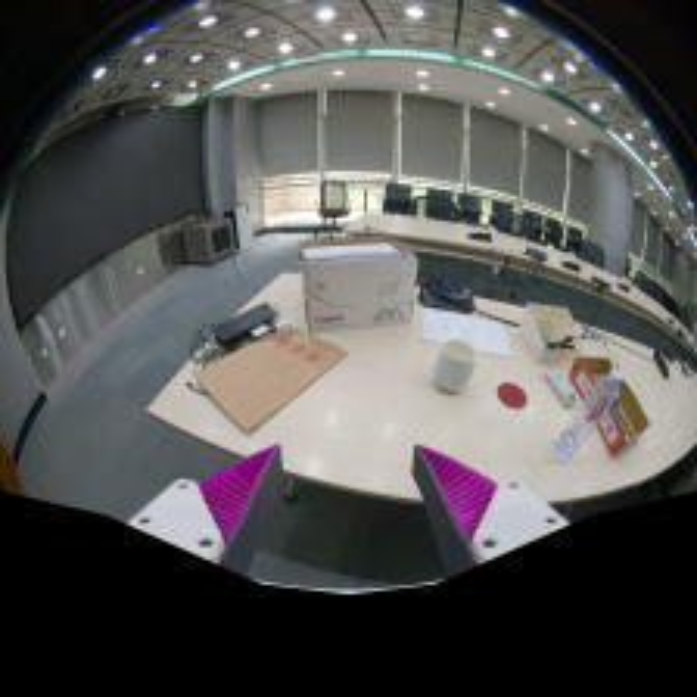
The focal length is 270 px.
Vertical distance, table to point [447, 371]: 6.3 centimeters
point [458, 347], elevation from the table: 8.8 centimeters
